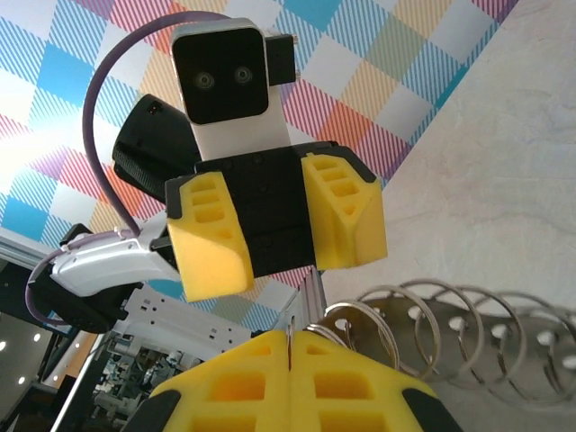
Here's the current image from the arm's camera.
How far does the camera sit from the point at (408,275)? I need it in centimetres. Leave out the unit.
51.3
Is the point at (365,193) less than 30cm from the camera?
yes
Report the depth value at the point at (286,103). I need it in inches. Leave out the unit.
27.4
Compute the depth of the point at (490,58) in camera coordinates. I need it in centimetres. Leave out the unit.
57.1
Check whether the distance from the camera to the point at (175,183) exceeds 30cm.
no
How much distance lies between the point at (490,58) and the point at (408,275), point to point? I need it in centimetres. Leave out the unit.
38.2
